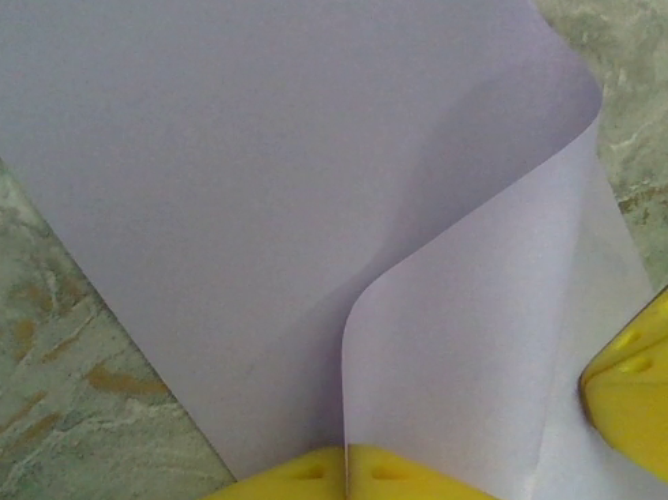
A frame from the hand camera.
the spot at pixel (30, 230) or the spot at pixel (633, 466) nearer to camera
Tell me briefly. I'd say the spot at pixel (30, 230).
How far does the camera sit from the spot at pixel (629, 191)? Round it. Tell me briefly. Roughly 12 cm from the viewpoint.
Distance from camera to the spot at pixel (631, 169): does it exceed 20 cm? no
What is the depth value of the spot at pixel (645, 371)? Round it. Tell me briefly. I'd say 10 cm.
